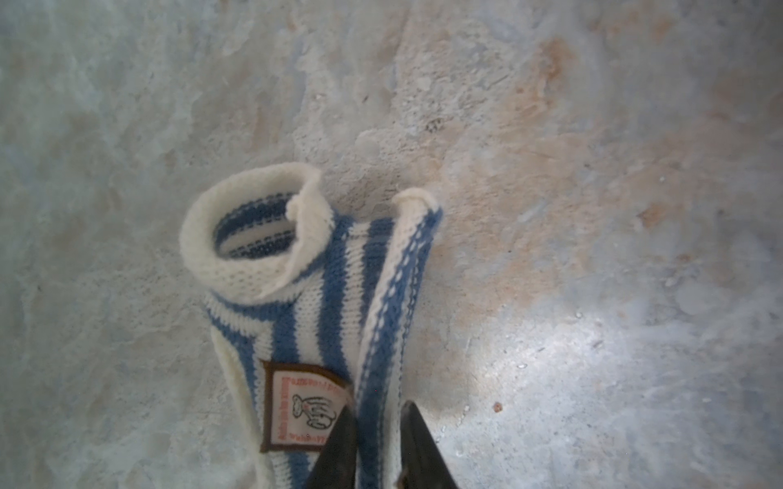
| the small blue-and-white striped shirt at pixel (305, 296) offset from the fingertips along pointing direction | 1.5 cm |
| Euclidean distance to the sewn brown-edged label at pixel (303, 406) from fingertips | 2.5 cm |
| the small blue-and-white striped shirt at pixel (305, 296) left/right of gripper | left |
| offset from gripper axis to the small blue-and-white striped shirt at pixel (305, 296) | 2.3 cm to the left, 3.7 cm up |
